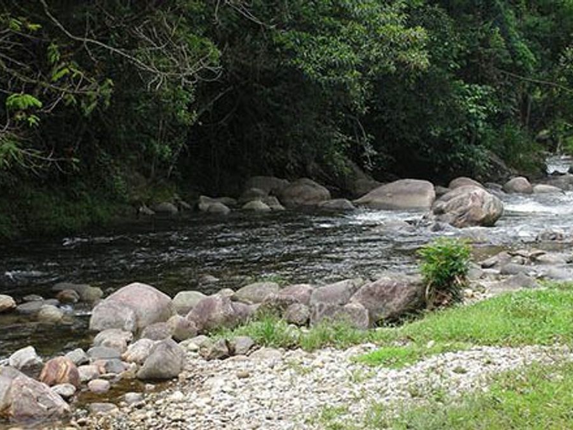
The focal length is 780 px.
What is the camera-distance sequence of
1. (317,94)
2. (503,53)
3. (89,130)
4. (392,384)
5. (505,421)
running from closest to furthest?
(505,421), (392,384), (89,130), (317,94), (503,53)

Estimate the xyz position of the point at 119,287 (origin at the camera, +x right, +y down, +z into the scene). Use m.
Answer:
(-2.54, 1.10, 11.85)

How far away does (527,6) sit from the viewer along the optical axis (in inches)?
1405

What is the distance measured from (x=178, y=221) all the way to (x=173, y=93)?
467 centimetres

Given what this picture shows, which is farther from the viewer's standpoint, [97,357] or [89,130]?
[89,130]

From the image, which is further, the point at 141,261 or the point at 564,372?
the point at 141,261

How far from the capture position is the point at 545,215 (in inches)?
780

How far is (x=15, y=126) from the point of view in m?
12.0

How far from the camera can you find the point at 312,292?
10115mm

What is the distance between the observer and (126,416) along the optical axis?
21.3ft

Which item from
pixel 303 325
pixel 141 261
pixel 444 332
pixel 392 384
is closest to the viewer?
pixel 392 384

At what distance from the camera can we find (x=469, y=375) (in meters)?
6.55

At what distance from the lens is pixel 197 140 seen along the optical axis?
919 inches

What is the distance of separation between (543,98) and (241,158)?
971 inches

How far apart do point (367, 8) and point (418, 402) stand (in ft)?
49.5

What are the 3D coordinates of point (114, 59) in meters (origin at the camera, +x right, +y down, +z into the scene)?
(-2.96, -2.68, 13.42)

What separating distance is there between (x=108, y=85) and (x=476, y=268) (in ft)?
20.9

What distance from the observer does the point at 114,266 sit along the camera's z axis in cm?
1338

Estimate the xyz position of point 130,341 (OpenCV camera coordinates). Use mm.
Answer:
(-1777, 1437, 8882)

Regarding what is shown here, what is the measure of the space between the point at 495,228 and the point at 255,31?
7484mm

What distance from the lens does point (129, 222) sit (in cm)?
1849

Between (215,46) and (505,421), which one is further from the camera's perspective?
(215,46)

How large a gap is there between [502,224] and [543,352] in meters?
11.5
